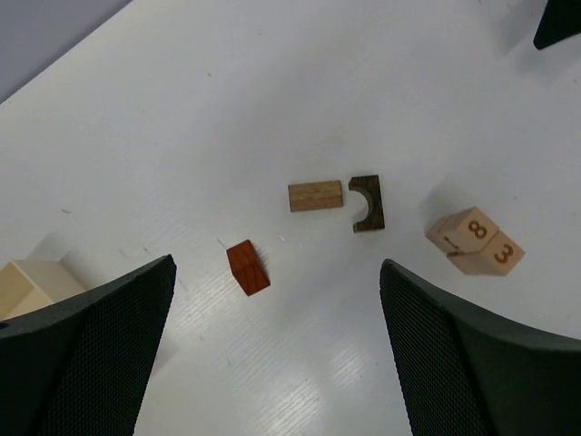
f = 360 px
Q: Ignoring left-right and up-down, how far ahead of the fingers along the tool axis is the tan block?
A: Close to 7.7 inches.
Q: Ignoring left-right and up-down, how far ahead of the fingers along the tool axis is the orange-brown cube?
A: Close to 4.8 inches.
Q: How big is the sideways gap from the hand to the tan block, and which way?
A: Around 1.3 inches to the right.
